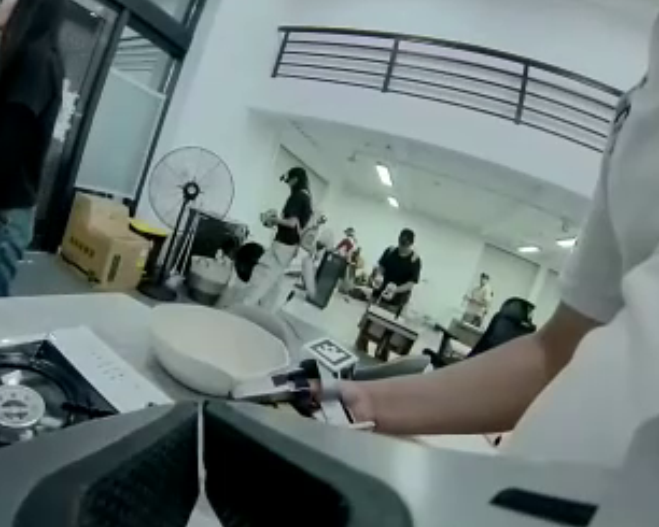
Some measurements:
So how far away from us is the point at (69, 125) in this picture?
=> Roughly 210.2 centimetres.
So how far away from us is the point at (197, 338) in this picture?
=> Roughly 69.2 centimetres.
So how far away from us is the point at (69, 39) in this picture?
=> Roughly 178.9 centimetres.
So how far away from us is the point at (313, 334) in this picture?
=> Roughly 395.1 centimetres.
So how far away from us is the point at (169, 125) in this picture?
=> Roughly 309.3 centimetres.
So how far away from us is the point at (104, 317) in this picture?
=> Roughly 62.5 centimetres.
